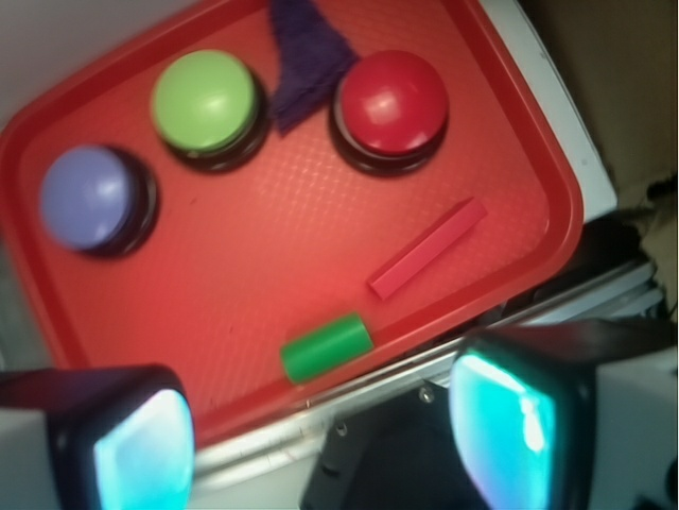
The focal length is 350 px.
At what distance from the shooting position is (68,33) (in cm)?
23.6

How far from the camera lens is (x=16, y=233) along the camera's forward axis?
0.858 ft

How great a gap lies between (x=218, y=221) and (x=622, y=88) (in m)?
0.31

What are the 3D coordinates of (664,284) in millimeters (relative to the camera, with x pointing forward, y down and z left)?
(235, 18, -255)

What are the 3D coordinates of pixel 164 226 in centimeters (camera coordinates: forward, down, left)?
(26.5, -2.5, 12.1)

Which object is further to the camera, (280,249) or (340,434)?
(280,249)

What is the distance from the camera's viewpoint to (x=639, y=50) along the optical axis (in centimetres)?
20.2

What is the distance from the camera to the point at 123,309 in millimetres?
265

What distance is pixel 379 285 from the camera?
23.1 cm

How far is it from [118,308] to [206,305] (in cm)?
7.1

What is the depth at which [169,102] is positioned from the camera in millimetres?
233

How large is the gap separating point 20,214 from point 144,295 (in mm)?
129

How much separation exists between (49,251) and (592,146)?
1.457 feet

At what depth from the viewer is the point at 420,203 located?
0.26m

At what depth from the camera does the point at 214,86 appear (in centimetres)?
23.1

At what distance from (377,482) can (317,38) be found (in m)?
0.30

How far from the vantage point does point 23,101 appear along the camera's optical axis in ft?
0.86

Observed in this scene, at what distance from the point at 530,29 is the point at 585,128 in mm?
91

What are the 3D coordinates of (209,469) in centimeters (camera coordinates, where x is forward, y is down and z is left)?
(24.8, 15.3, 8.3)

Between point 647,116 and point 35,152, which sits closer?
point 647,116
